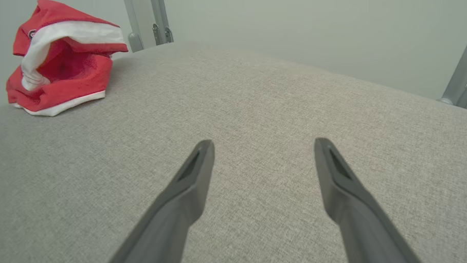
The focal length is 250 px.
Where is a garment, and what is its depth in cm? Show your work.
Position in the image: (68, 41)
Edge pixels: (42, 115), (83, 13)
Span in pixels = sqrt((83 - 42)**2 + (115 - 13)**2) = 110 px
True span ~ 14.3 cm
Distance = focal length * true span / span in pixels = 250 * 14.3 / 110 = 32.5 cm
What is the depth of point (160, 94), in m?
0.33
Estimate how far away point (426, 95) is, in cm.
60.0
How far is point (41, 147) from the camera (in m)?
0.26
